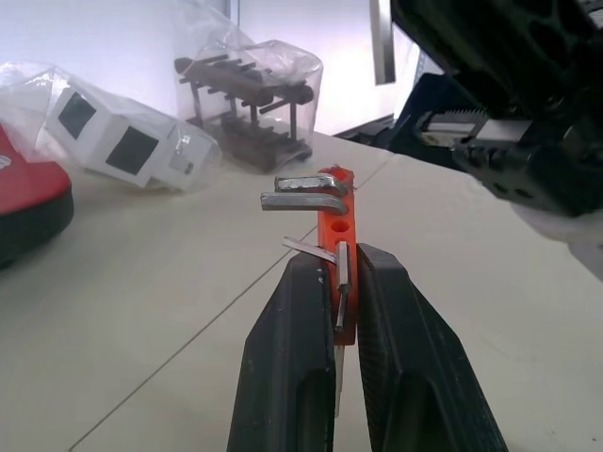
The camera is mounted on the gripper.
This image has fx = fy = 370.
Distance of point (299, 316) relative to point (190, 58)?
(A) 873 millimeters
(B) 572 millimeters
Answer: (B) 572 millimeters
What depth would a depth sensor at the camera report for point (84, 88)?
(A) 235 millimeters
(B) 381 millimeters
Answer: (B) 381 millimeters
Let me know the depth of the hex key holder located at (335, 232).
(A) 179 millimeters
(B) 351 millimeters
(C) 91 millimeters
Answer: (C) 91 millimeters
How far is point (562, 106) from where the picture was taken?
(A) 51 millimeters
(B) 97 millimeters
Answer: (B) 97 millimeters
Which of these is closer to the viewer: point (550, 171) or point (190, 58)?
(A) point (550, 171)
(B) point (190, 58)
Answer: (A) point (550, 171)
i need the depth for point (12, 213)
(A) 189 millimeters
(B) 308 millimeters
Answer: (B) 308 millimeters
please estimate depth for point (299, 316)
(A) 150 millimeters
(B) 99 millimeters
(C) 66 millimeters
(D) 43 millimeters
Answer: (C) 66 millimeters
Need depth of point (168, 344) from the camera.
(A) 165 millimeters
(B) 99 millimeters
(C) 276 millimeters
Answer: (C) 276 millimeters
